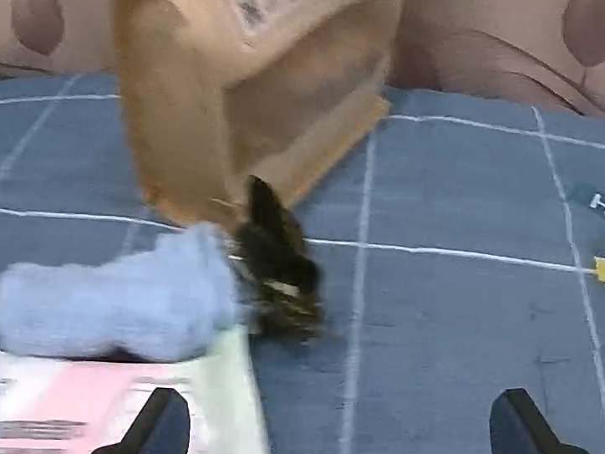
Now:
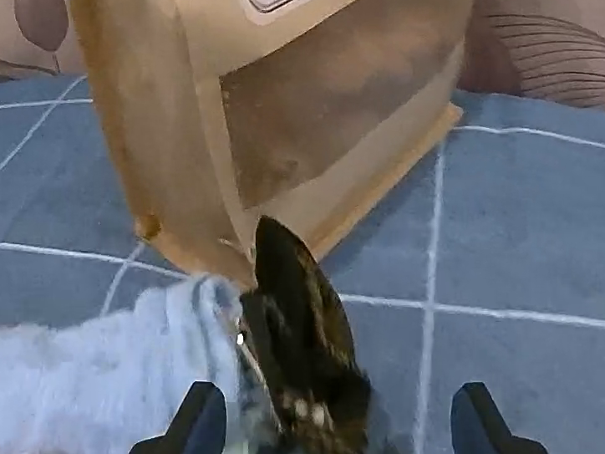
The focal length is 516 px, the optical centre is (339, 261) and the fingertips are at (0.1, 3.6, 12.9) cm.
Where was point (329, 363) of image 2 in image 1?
[298, 261]
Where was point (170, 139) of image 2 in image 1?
[180, 131]
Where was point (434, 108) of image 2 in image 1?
[366, 103]
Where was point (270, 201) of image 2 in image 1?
[249, 170]
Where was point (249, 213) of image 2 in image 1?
[236, 177]
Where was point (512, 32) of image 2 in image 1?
[431, 39]
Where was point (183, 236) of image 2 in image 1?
[178, 200]
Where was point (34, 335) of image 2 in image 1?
[79, 269]
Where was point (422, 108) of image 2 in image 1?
[356, 103]
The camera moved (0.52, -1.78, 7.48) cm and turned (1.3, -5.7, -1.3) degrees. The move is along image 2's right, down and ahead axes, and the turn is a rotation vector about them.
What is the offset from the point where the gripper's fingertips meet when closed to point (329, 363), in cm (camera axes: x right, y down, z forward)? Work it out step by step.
Same point in image 1: (298, 261)
Lens distortion: small
Without the rotation = (298, 261) rotated by (-1.3, 5.7, 1.3) degrees = (349, 272)
Disparity in y = 272 - 363 = -91 px
Pixels from centre = 272 - 261 = 11 px
Depth = (focal length * move down - pixels from centre * move ahead) / disparity = (516 * (-1.78) - 11 * 7.48) / (-91) = (-918.48 - 82.28) / (-91) = -1000.76 / (-91) = 11.0 cm
Right of the camera = (x - centre x) * depth / focal length = (329 - 339) * 11.0 / 516 = -0.2 cm
Down from the camera = (y - centre y) * depth / focal length = (363 - 261) * 11.0 / 516 = 2.2 cm
From the fingertips = (right, down, depth) - fingertips = (-0.2, 2.2, 11.0) - (0.1, 3.6, 12.9) = (-0.3, -1.4, -1.9) cm
Would closing now pinch that exact spot? no
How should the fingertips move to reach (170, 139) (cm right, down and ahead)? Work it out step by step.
Same point in image 1: (180, 131)
Lens distortion: noticeable, but triangulation still works here
Without the rotation = (180, 131) rotated by (-1.3, 5.7, 1.3) degrees = (238, 144)
Disparity in x = 238 - 170 = 68 px
Pixels from centre = 238 - 339 = -101 px
Depth = (focal length * move right - pixels from centre * move ahead) / disparity = (516 * 0.52 - (-101) * 7.48) / 68 = (268.32 - (-755.48)) / 68 = 1023.8 / 68 = 15.1 cm
Right of the camera ~ -5.2 cm
Down from the camera ~ -3.8 cm
From the fingertips = (right, down, depth) - fingertips = (-5.2, -3.8, 15.1) - (0.1, 3.6, 12.9) = (-5.3, -7.4, 2.2) cm
Would closing now pinch that exact spot? no
